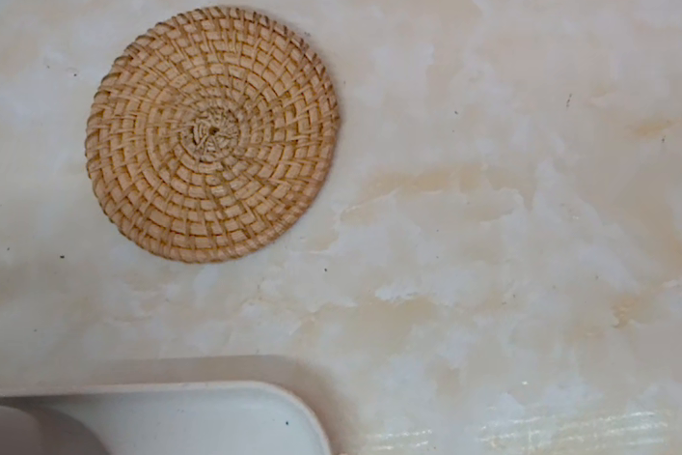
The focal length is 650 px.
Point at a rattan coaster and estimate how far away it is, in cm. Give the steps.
Position in the image: (214, 113)
Opposite edges: (147, 249), (274, 20)
Span in the image = √((274 − 147)² + (249 − 20)²) = 262 px
Real span ≈ 10.6 cm
Depth = focal length × real span ÷ span in the image = 650 × 10.6 ÷ 262 = 26.3 cm
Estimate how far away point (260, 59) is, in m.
0.282
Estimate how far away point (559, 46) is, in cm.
28.3
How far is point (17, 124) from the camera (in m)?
0.285
